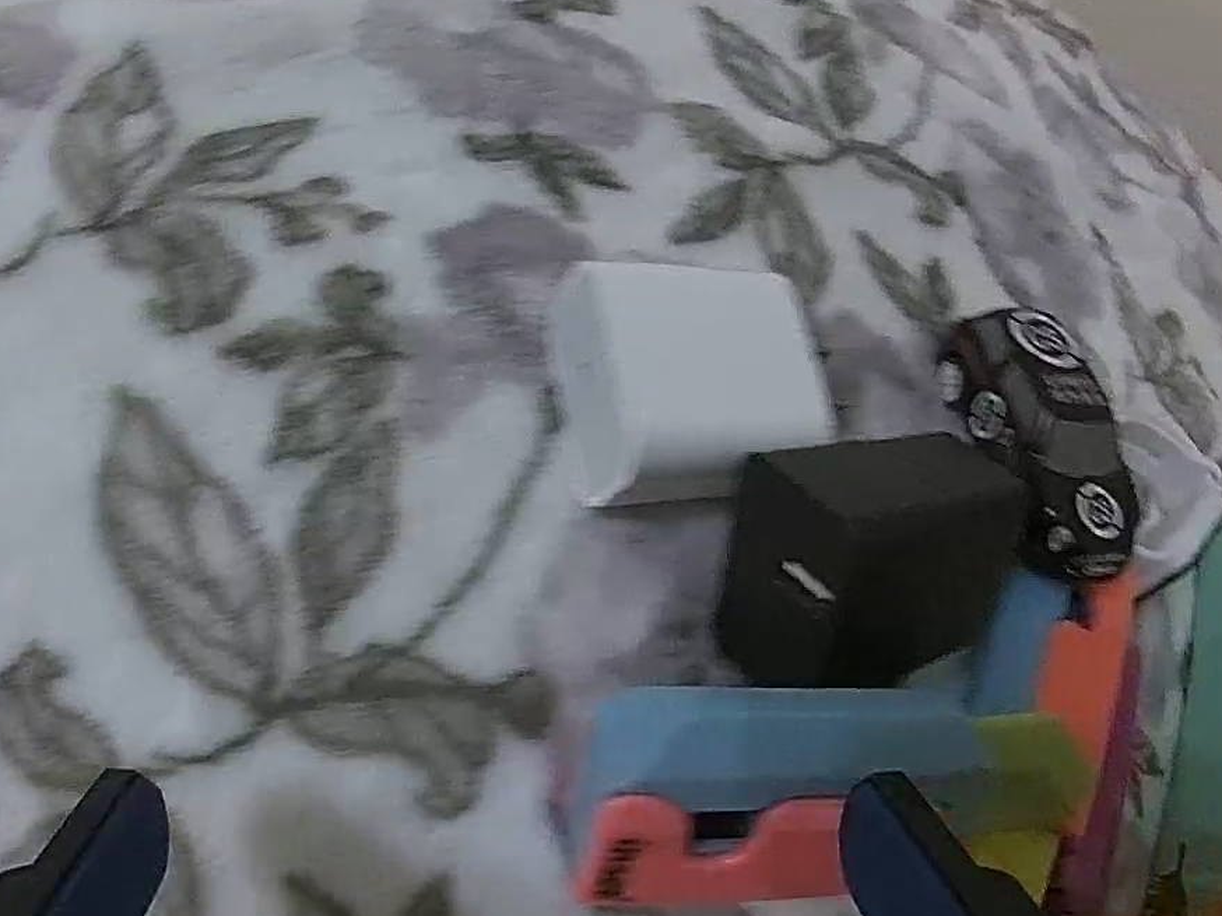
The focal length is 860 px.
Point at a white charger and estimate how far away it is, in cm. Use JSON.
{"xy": [685, 386], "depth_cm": 13.9}
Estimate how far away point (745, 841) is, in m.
0.119
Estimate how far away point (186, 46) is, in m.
0.165
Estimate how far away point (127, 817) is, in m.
0.100
